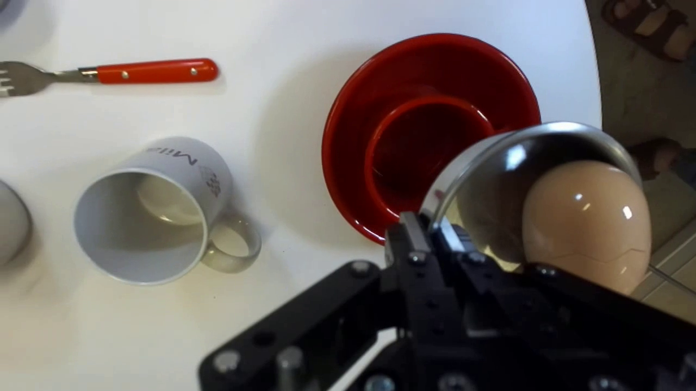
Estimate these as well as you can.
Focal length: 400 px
Give me the range from the camera to the pan at pixel (x=490, y=190). Use centimeters. Roughly is fine.
18 centimetres.
distance camera the egg at pixel (x=590, y=216)
Use centimeters. Roughly is fine.
15 centimetres.
Where along the depth axis is pixel (x=279, y=189), counting from the camera, in centimeters? Roughly is fine.
35 centimetres.
How far is the egg at pixel (x=590, y=216) from the pan at pixel (x=490, y=190), in centimeters? Roughly is fine.
4 centimetres.
Which lies at a shorter distance from the camera: pixel (x=561, y=29) or pixel (x=681, y=132)?
Pixel (x=561, y=29).
Given pixel (x=349, y=29) and pixel (x=155, y=309), return the one closer to the camera.
Pixel (x=349, y=29).
